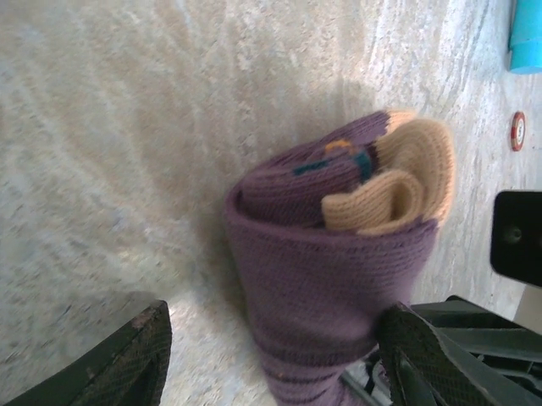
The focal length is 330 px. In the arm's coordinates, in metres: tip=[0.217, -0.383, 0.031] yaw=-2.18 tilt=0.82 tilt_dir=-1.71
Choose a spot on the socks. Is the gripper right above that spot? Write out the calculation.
Socks: at (330, 279)
Going straight down, the gripper lands at: (274, 318)
Gap right in the picture ≈ 0.002 m
Gap up in the picture ≈ 0.016 m
Picture right, in the arm's axes = (cos(yaw), sin(yaw)) = (cos(-2.18), sin(-2.18)) = (-0.572, -0.820)
Picture up, in the arm's axes = (-sin(yaw), cos(yaw)) = (0.820, -0.572)
Move = gap right × picture right + gap up × picture up = 0.002 × (-0.572, -0.820) + 0.016 × (0.820, -0.572) = (0.012, -0.011) m
New position = tip + move = (0.217, -0.383) + (0.012, -0.011) = (0.229, -0.394) m
Distance to move = √(0.012² + (-0.011)²) = 0.016 m
Lined up (within 0.02 m)? 0.016 < 0.02, so yes
